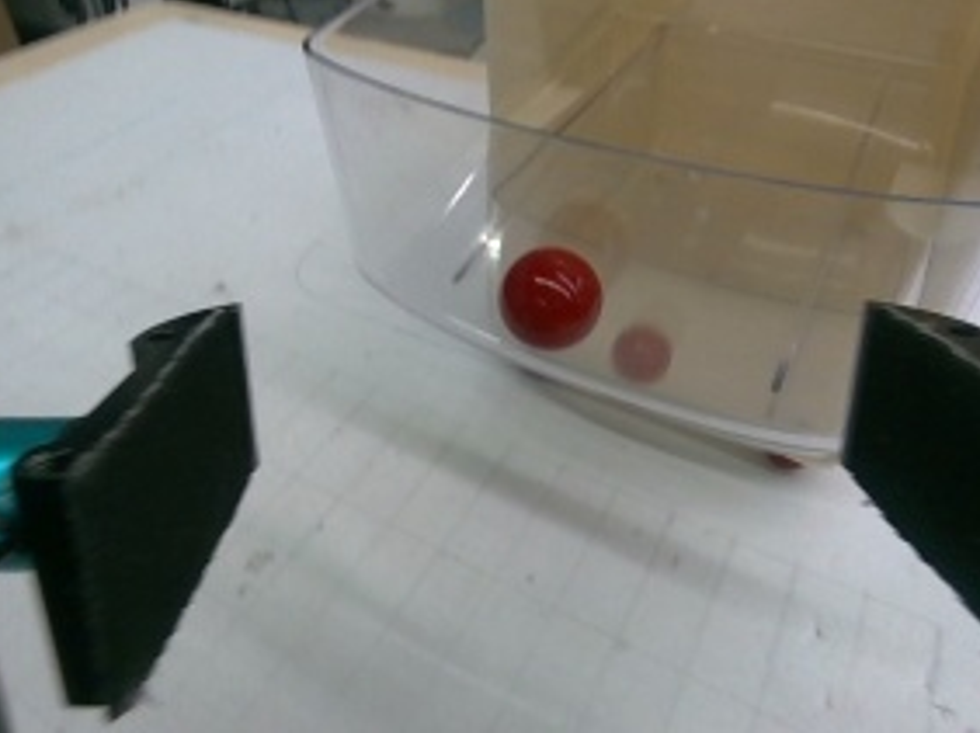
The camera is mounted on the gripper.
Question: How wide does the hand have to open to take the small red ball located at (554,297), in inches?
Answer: Approximately 0.6 in

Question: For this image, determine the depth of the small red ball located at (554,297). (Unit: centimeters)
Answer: Approximately 12.0 cm

